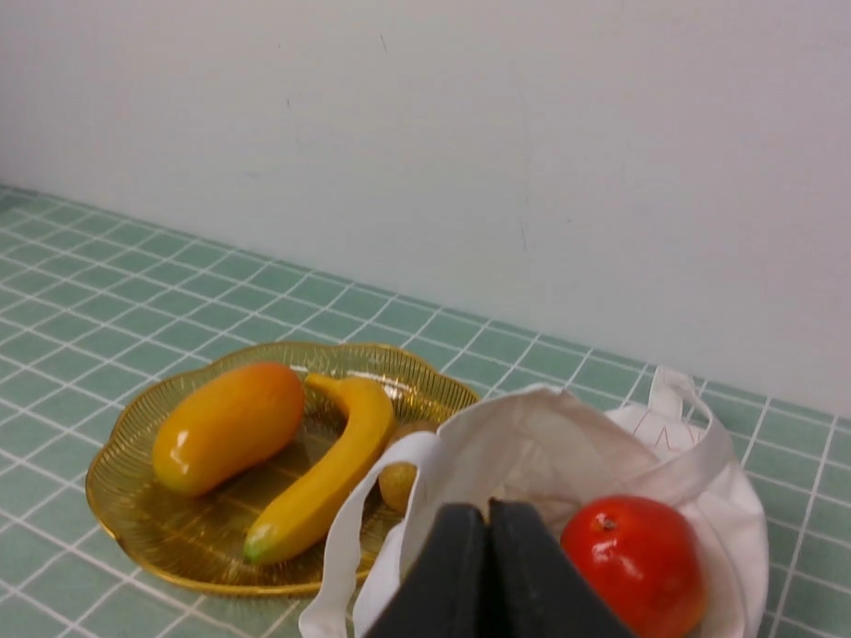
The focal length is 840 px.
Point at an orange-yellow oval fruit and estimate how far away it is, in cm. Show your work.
Location: (230, 427)
Opposite edges: (154, 466), (301, 385)
Size in pixels = sqrt((301 - 154)^2 + (466 - 385)^2) = 168 px
True size ≈ 10.8 cm
Distance from the camera = focal length * true size / size in pixels = 840 * 10.8 / 168 = 54.0 cm
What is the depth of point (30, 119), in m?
0.941
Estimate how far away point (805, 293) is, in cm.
61.4
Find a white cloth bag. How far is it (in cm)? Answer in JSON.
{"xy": [530, 447], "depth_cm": 49.2}
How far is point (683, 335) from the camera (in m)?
0.681
